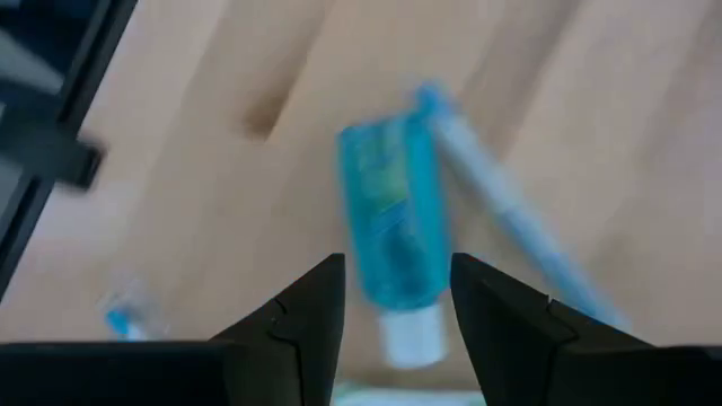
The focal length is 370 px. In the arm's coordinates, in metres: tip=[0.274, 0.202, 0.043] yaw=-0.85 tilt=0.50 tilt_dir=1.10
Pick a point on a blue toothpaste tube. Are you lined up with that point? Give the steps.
Blue toothpaste tube: pixel (389, 220)
Where the gripper would land: (408, 261)
Error right in the image ~ -0.007 m
Error up in the image ~ 0.017 m
Image right, in the arm's axes = (cos(yaw), sin(yaw)) = (cos(-0.85), sin(-0.85)) = (0.660, -0.751)
Image up, in the arm's axes = (-sin(yaw), cos(yaw)) = (0.751, 0.660)
Move = error right * image right + error up * image up = -0.007 * (0.660, -0.751) + 0.017 * (0.751, 0.660) = (0.008, 0.016) m
Target = tip + move = (0.274, 0.202) + (0.008, 0.016) = (0.282, 0.218) m
Distance to move = sqrt(0.008**2 + 0.016**2) = 0.018 m
Lined up (within 0.02 m)? 0.018 < 0.02, so yes
